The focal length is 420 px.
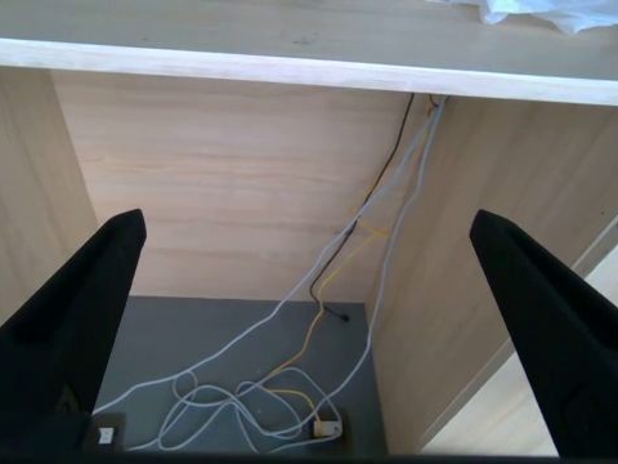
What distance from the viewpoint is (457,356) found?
781mm

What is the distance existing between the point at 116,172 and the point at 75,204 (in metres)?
0.113

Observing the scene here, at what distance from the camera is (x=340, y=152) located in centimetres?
96.6

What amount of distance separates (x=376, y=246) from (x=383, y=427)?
0.462 m

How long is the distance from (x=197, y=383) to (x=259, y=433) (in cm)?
20.7

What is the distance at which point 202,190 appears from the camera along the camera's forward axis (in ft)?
3.361

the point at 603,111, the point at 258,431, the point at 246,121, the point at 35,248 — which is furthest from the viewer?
the point at 258,431

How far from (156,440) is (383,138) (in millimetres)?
887

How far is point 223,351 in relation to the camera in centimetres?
121.1

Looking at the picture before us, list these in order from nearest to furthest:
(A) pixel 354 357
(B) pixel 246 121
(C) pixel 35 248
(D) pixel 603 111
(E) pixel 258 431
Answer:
1. (D) pixel 603 111
2. (C) pixel 35 248
3. (B) pixel 246 121
4. (E) pixel 258 431
5. (A) pixel 354 357

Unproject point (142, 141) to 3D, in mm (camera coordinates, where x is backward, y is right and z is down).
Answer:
(-923, -354, -193)

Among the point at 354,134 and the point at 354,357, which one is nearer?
the point at 354,134

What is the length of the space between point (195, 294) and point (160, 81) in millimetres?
682

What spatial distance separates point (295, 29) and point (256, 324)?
1.039m

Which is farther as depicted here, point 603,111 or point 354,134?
point 354,134

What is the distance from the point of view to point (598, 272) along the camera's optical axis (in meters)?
0.482

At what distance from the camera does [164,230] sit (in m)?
1.115

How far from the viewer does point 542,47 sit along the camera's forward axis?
0.347m

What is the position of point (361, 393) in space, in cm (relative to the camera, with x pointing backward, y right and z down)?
(-118.2, 13.9, 43.1)

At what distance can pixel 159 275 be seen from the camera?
1.240 metres

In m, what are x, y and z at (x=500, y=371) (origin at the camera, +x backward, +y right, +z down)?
(-0.659, 0.277, 0.203)

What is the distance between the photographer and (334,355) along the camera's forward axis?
124.0 cm

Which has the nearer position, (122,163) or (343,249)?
(122,163)
